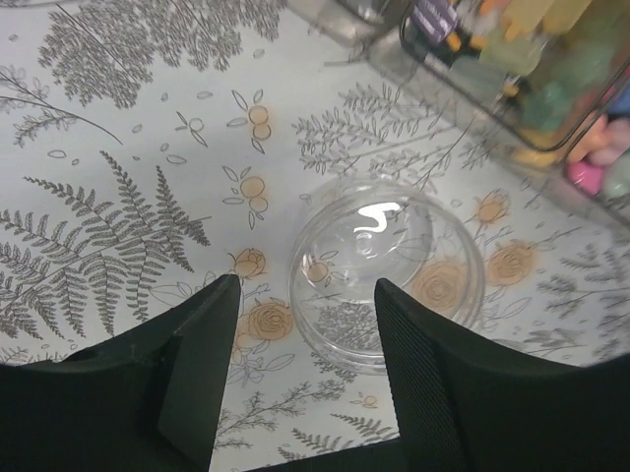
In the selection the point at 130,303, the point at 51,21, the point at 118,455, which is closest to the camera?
the point at 118,455

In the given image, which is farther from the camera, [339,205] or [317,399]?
[317,399]

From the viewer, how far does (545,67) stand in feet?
0.59

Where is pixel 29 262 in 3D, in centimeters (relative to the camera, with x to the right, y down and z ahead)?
(-15.5, 1.3, 21.3)

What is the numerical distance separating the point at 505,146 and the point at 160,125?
178 mm

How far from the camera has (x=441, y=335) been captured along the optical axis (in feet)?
0.29

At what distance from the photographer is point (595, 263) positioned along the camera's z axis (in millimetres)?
230

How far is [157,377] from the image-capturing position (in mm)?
76

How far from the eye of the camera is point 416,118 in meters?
0.20

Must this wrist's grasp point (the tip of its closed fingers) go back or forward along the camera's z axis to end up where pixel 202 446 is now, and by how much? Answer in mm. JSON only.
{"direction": "back", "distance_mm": 42}

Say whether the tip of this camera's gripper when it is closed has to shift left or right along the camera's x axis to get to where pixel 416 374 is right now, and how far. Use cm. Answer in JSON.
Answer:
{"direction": "right", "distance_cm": 2.9}

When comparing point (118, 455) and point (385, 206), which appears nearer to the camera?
point (118, 455)

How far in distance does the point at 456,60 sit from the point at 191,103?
0.428ft

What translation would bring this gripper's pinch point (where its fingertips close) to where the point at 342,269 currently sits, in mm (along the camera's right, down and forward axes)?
(21, 0, 74)

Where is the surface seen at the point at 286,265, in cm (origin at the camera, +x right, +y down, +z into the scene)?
(-1.2, 1.5, 22.1)

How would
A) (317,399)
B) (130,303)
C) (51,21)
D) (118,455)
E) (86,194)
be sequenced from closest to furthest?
(118,455), (51,21), (86,194), (130,303), (317,399)

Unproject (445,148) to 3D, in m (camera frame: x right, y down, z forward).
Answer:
(0.073, -0.048, 0.202)

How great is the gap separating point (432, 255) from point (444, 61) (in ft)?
0.34

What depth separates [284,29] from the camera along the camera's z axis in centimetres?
18.0

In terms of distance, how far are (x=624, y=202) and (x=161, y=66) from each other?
26.0 centimetres

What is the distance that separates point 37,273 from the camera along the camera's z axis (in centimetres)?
21.6

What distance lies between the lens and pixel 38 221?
0.674 feet

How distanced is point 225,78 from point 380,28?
0.253 feet

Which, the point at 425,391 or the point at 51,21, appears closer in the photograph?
the point at 425,391

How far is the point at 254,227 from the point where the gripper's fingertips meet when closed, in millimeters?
73

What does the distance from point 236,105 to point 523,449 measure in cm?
17.9

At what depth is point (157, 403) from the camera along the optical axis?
0.07m
